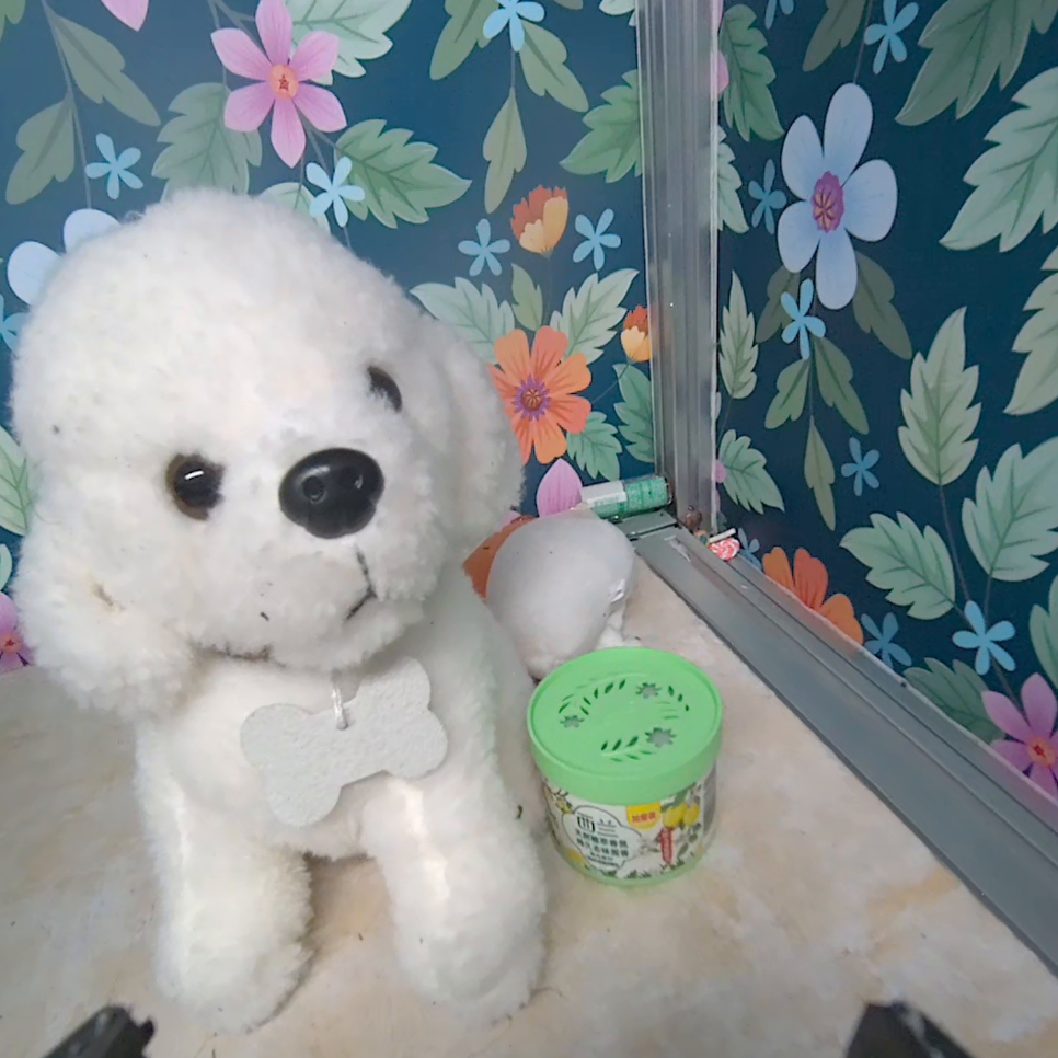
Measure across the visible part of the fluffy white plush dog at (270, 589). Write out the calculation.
True size ≈ 21.7 cm
Opposite edges: (243, 196), (299, 987)
Size in pixels = √((299 - 243)² + (987 - 196)²) = 793 px
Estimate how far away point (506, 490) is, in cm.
20.9
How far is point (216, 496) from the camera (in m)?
0.16
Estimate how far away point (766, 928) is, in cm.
24.2
